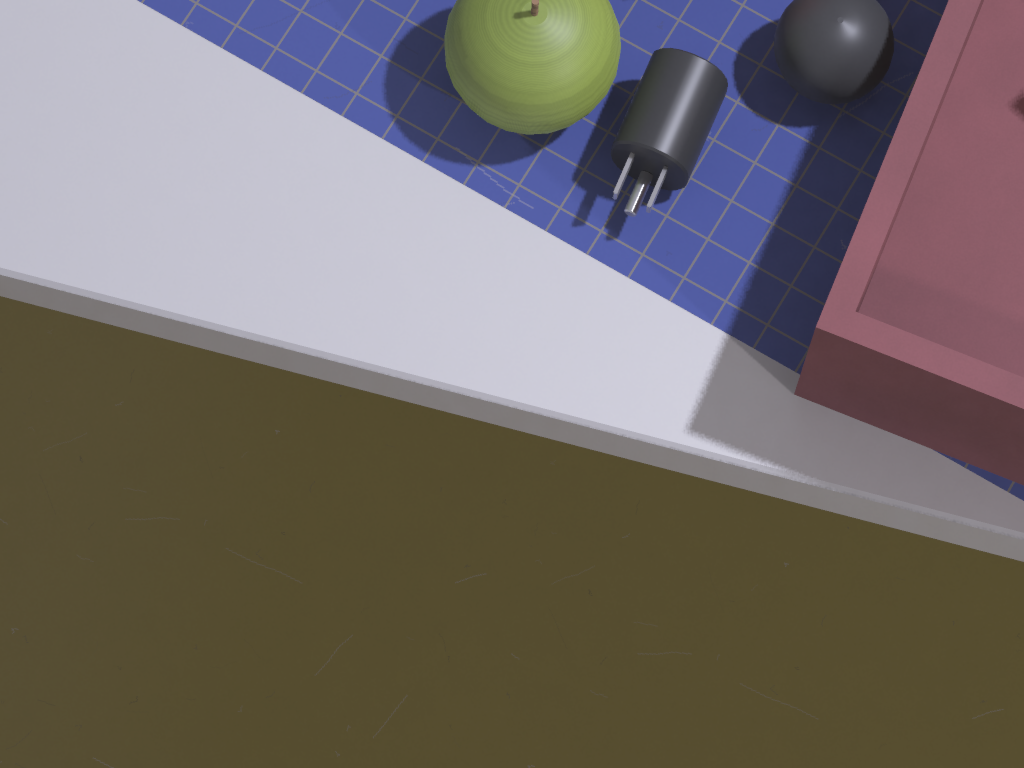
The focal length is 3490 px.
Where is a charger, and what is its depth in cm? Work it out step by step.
Location: (667, 124)
Edges: (627, 214), (697, 55)
Apparent size = √((697 − 627)² + (214 − 55)²) = 174 px
Real size ≈ 6.1 cm
Distance = focal length × real size / apparent size = 3490 × 6.1 / 174 = 122.4 cm
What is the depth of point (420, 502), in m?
1.873
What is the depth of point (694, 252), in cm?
124.3
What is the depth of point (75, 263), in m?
1.238
